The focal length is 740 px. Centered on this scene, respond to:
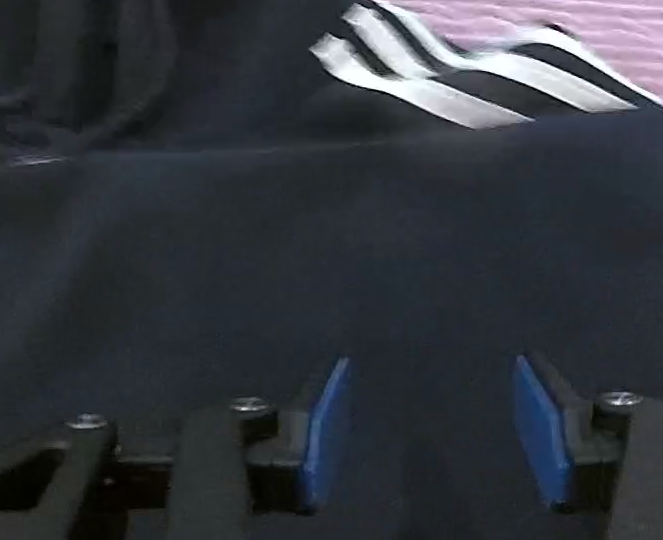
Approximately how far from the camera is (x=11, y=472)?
0.08m

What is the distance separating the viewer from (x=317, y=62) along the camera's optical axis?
280 millimetres

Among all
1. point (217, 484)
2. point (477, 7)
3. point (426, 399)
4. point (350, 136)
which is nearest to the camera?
point (217, 484)

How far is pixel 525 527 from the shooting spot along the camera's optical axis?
0.606 ft

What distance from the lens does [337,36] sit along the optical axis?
28.5cm

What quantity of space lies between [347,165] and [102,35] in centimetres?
12.2

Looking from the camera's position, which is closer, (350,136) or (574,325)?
(574,325)

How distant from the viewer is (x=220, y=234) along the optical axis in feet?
0.82

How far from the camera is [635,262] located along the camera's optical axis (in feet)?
0.77

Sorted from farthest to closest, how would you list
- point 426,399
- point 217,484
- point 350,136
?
point 350,136 → point 426,399 → point 217,484

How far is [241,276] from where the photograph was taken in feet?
0.80

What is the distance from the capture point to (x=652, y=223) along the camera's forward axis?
238 mm

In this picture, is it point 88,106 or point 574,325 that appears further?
point 88,106

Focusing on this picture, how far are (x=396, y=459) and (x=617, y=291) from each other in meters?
0.09

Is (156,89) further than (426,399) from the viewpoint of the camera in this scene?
Yes

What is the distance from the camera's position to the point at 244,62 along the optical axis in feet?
0.93

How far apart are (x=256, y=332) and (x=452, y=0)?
0.19 meters

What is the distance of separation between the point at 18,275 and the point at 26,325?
2.0 centimetres

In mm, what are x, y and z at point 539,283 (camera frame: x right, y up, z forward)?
(67, -5, 234)

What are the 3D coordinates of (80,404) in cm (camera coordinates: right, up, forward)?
(-8.1, -4.4, 22.6)

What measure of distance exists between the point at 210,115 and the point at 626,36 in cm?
19.3

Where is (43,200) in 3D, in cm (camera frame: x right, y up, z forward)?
(-10.9, 2.4, 26.3)

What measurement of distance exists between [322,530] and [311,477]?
0.11 meters
